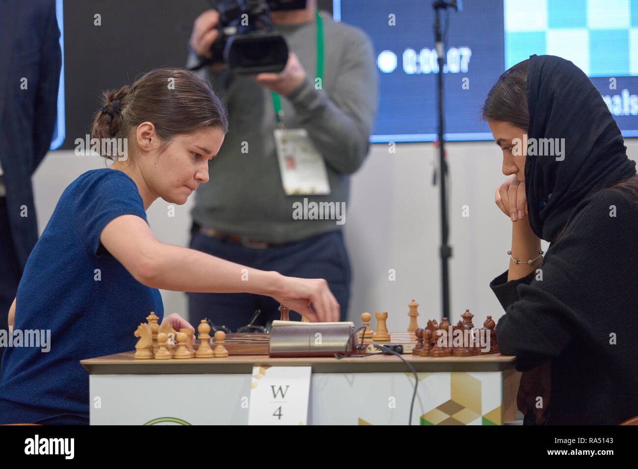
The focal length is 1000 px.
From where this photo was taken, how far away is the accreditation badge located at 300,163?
~264.5 cm.
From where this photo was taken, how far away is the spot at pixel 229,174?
~262.6 cm.
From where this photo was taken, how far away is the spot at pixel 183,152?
~175.8 cm.
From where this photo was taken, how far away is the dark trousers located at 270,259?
~259.2 cm.
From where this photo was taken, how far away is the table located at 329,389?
~154.4 cm.
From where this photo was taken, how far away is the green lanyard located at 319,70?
~266.3 cm.
